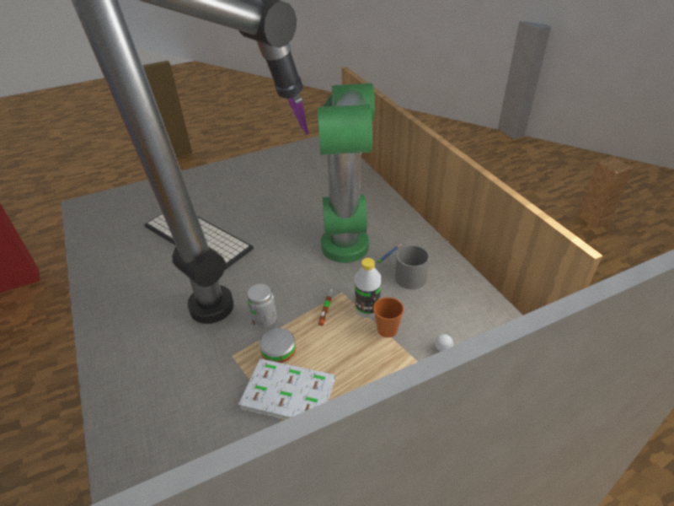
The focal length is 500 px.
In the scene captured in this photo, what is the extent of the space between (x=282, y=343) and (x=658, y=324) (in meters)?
0.775

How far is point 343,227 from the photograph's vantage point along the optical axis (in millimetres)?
1356

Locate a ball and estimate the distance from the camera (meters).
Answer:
(443,342), 1.155 meters

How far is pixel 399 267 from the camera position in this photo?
1313 mm

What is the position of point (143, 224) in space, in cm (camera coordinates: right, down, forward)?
(-61.9, -9.0, 159.1)

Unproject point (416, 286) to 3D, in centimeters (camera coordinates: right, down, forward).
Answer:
(21.4, 8.9, 133.3)

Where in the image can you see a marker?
(325, 309)

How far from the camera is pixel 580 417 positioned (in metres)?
0.706

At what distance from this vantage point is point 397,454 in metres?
0.501

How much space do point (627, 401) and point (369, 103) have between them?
0.999m

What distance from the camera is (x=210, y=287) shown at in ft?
4.008

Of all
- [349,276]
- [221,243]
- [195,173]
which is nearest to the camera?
[349,276]

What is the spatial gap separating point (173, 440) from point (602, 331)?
0.854 m

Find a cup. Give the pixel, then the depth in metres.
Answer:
(387, 311), 1.233 metres

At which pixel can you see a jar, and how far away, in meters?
[261, 305], 1.200 meters

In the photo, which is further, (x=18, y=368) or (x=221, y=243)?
(x=18, y=368)

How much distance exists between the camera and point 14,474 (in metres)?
1.871

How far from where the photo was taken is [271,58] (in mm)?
1070

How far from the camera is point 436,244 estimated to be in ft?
4.839

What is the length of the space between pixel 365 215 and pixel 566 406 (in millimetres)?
791

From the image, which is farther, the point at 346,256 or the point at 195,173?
the point at 195,173
